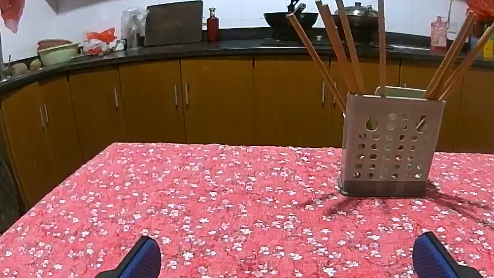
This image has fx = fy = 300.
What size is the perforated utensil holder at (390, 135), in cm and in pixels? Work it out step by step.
Real size ≈ 15.7 cm
Edge pixels: (386, 196), (396, 87)
Size in pixels = √((396 - 386)² + (196 - 87)²) = 109 px
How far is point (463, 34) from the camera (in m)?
0.306
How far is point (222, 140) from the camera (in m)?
1.599
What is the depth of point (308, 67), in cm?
147.2
